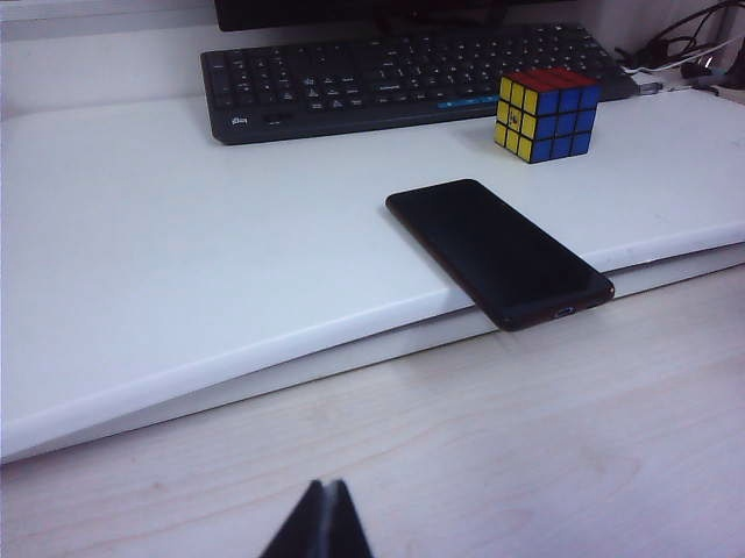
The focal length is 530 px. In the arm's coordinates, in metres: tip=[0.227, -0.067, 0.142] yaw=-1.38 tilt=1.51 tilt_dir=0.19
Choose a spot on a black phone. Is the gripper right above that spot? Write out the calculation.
Black phone: pixel (501, 249)
Spot straight below the gripper: below the image
Error right in the image: about 0.077 m
Error up in the image: about 0.218 m
Image right, in the arm's axes = (cos(yaw), sin(yaw)) = (cos(-1.38), sin(-1.38)) = (0.190, -0.982)
Image up, in the arm's axes = (-sin(yaw), cos(yaw)) = (0.982, 0.190)
Move = error right * image right + error up * image up = 0.077 * (0.190, -0.982) + 0.218 * (0.982, 0.190) = (0.229, -0.034) m
New position = tip + move = (0.227, -0.067) + (0.229, -0.034) = (0.456, -0.101) m
Distance to move = sqrt(0.229^2 + (-0.034)^2) = 0.232 m
Lined up (within 0.02 m)? 0.232 >= 0.02, so no
